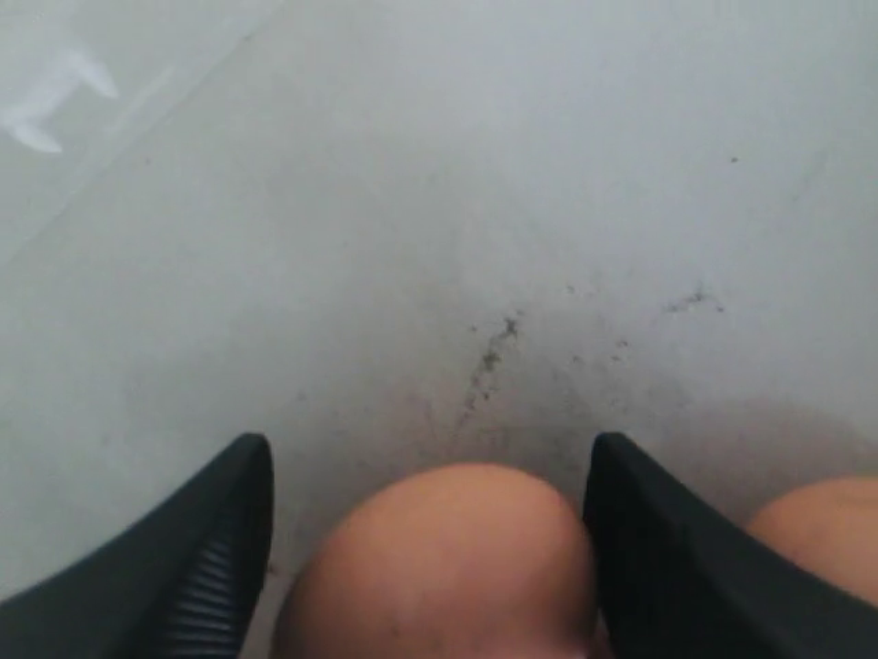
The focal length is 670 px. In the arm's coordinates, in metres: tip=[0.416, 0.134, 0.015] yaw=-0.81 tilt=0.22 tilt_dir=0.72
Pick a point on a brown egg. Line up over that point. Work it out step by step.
Brown egg: at (464, 562)
Where the gripper would land: (434, 481)
Offset right in the image ≈ 0.004 m
Offset up in the image ≈ 0.001 m
Image right, in the arm's axes = (cos(yaw), sin(yaw)) = (cos(-0.81), sin(-0.81)) = (0.689, -0.724)
Image up, in the arm's axes = (-sin(yaw), cos(yaw)) = (0.724, 0.689)
Move = offset right * image right + offset up * image up = 0.004 * (0.689, -0.724) + 0.001 * (0.724, 0.689) = (0.003, -0.002) m
New position = tip + move = (0.416, 0.134) + (0.003, -0.002) = (0.419, 0.132) m
Length of the move = sqrt(0.003^2 + (-0.002)^2) = 0.004 m
Lined up before the move (within 0.02 m)? 0.004 < 0.02, so yes
